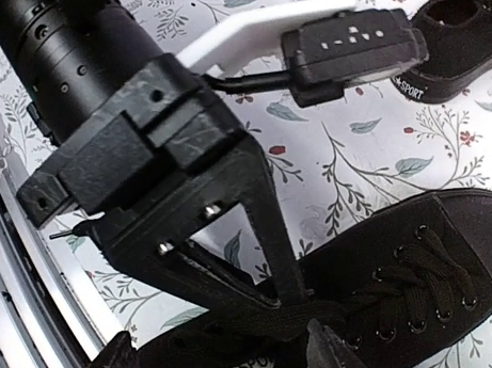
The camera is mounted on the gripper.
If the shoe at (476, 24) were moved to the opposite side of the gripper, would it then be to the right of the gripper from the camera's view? no
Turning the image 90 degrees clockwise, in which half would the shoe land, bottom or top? bottom
